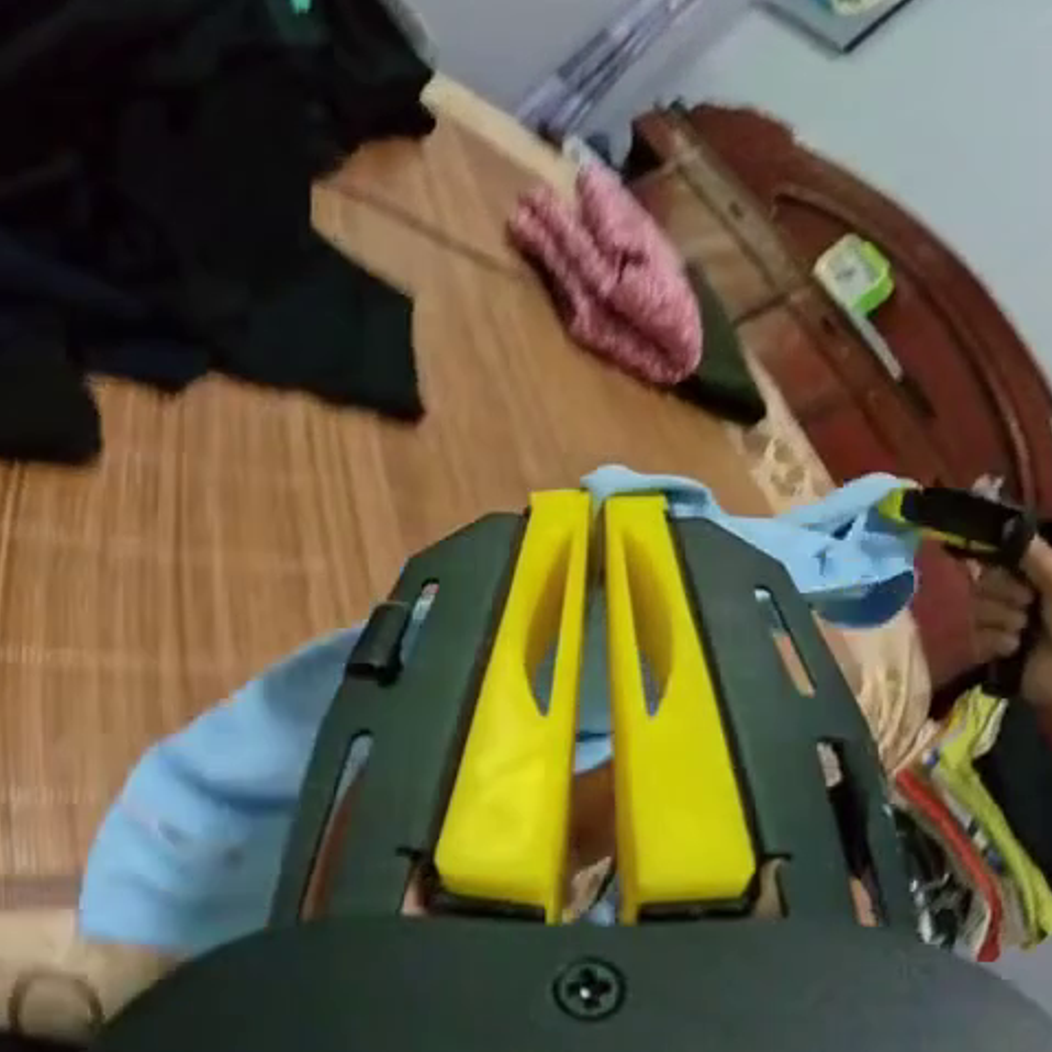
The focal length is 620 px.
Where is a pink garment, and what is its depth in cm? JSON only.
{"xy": [613, 271], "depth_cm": 83.4}
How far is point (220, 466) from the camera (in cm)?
35.1
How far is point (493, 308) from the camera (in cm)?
75.5
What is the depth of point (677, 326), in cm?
91.5
